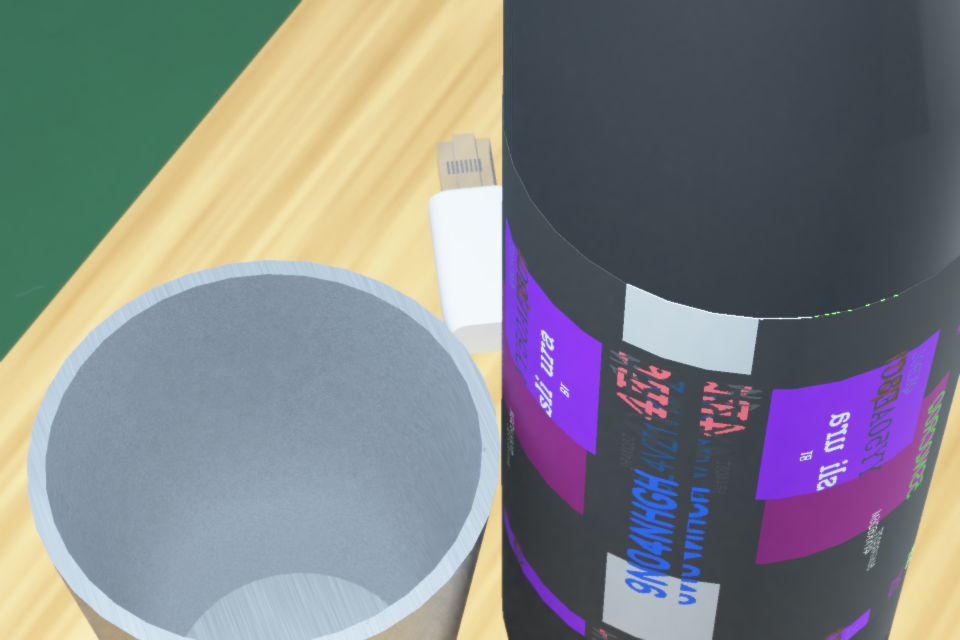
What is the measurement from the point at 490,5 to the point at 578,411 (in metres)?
0.212

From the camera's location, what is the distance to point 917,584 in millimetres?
506

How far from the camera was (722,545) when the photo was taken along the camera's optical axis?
1.354ft

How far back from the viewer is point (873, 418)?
389mm

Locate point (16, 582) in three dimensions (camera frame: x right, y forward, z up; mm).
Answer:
(-91, 508, -51)

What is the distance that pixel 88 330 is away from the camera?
0.542 meters

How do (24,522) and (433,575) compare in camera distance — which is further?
(24,522)

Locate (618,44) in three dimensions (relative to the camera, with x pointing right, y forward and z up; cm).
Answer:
(1.8, 33.1, 3.5)

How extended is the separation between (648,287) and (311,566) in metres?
0.160

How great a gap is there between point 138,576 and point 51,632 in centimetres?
4.0

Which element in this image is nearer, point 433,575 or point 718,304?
point 718,304

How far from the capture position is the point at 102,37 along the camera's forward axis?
1.218 meters

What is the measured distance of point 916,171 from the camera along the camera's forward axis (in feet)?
1.111

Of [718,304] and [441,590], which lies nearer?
[718,304]

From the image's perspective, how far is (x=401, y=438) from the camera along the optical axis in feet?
1.512

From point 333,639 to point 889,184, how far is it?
120 millimetres

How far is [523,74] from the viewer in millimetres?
354

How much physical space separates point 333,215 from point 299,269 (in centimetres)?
11.7

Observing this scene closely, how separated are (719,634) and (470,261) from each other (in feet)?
0.413

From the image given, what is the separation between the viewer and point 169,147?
118.1cm

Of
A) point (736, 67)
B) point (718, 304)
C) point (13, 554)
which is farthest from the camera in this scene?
point (13, 554)

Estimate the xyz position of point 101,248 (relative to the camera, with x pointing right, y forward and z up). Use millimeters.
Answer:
(-81, 554, 15)

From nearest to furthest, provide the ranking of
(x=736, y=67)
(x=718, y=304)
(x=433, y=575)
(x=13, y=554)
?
(x=736, y=67)
(x=718, y=304)
(x=433, y=575)
(x=13, y=554)
